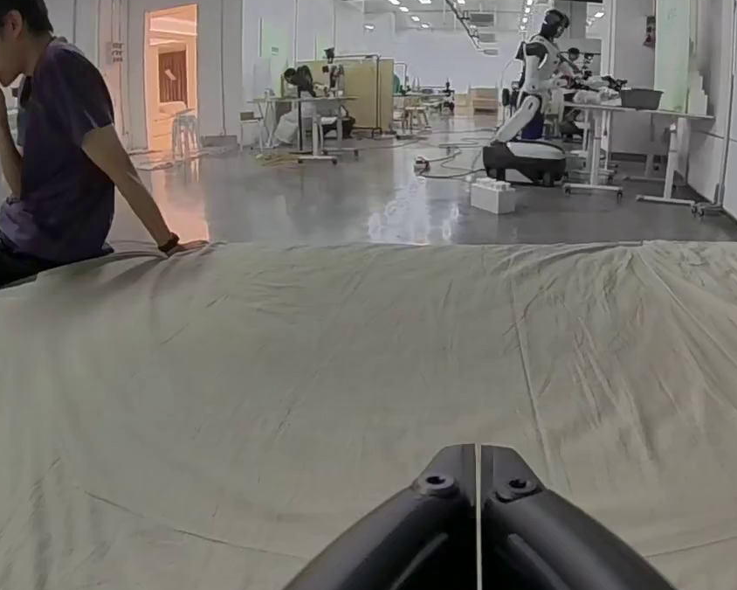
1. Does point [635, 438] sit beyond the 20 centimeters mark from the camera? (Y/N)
Y
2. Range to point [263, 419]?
51.1 centimeters
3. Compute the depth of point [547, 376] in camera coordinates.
54.0 centimeters
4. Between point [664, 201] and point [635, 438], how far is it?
355.0 centimeters
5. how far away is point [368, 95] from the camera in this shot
595.1 centimeters
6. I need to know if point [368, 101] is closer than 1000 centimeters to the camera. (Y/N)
Y
